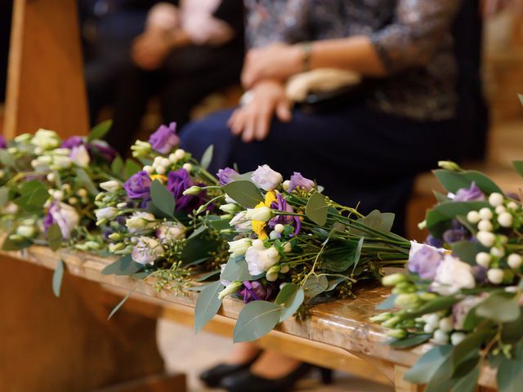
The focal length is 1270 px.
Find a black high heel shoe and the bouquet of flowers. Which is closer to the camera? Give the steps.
Black high heel shoe: pixel (224, 371), depth ≈ 262.0 cm
Bouquet of flowers: pixel (292, 250), depth ≈ 168.7 cm
Depths: 168.7 < 262.0
Answer: bouquet of flowers
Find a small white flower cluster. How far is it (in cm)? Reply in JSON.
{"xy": [493, 239], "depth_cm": 149.6}
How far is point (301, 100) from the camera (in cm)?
263.3
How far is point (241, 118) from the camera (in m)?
2.60
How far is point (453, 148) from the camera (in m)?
2.73
